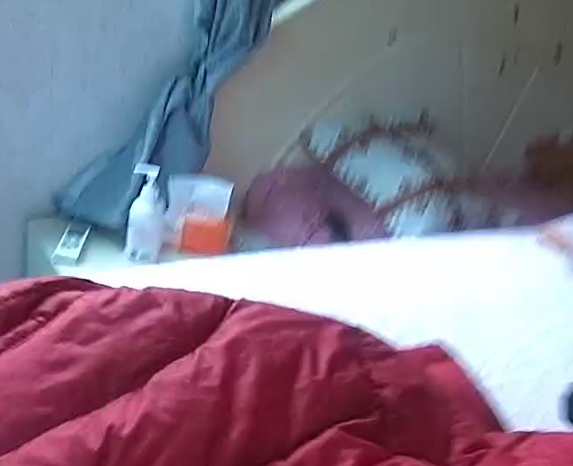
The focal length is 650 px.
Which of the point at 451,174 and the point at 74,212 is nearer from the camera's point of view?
the point at 74,212

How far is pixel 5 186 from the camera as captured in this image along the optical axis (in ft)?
3.902

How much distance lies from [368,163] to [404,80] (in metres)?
0.281

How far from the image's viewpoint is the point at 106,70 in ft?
4.019

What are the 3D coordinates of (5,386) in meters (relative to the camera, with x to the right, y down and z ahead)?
(-0.115, 0.061, 0.240)

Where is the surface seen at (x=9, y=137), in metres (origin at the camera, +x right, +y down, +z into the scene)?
(-0.523, -0.202, 1.157)

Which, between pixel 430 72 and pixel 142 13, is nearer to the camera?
pixel 142 13

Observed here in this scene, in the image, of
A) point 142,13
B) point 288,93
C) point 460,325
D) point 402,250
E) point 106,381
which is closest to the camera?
point 106,381

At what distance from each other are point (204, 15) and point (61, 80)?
32.8 centimetres

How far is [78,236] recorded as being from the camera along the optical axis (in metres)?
1.253

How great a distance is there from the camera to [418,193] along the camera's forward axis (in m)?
1.452

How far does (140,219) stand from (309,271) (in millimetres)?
809

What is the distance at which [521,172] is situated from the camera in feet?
6.457

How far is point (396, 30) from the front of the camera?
1.554m

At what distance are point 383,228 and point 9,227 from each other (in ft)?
2.620

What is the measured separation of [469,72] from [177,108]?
0.876 metres

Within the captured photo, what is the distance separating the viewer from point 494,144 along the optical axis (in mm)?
1893

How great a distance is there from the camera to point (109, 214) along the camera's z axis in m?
1.277

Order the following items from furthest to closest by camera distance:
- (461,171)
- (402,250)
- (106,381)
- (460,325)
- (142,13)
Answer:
(461,171)
(142,13)
(402,250)
(460,325)
(106,381)

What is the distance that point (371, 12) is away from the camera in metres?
1.495

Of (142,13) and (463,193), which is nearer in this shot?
(142,13)

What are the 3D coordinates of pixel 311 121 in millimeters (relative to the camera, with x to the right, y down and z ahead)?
(63, -266, 1521)

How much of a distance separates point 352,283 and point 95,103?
936 millimetres
